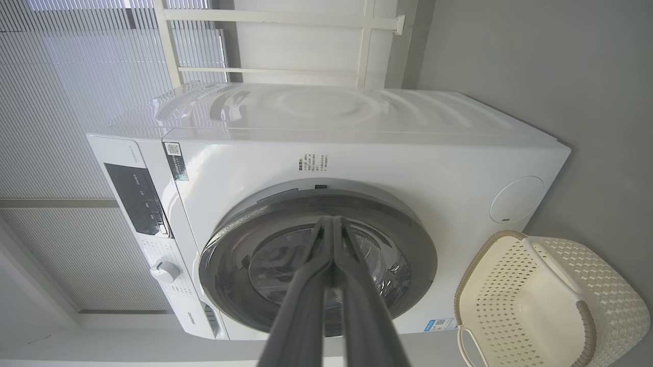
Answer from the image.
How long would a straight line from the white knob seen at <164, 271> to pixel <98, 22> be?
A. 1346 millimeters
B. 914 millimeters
A
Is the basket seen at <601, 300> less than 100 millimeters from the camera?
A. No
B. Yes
A
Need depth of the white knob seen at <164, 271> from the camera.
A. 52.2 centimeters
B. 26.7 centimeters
A
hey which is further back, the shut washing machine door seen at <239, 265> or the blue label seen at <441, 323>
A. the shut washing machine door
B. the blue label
B
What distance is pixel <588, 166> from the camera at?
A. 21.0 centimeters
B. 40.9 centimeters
B
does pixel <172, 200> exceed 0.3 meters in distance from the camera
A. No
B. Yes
B
